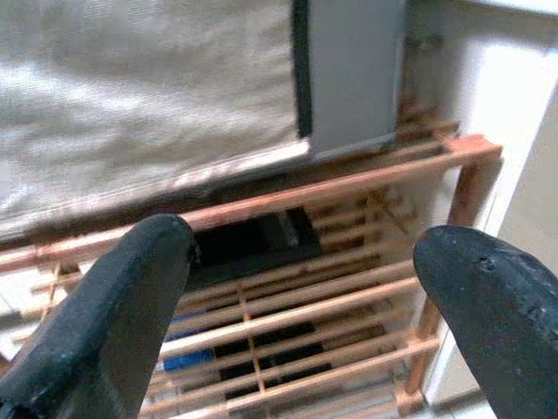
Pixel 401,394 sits 72 cm from the camera.
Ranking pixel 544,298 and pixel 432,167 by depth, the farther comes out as pixel 432,167.
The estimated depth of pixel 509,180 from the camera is 38 cm.
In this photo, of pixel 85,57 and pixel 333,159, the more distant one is pixel 333,159.
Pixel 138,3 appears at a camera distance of 23 cm.
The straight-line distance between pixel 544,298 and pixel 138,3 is 26 cm.
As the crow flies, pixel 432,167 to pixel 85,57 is 32 cm.
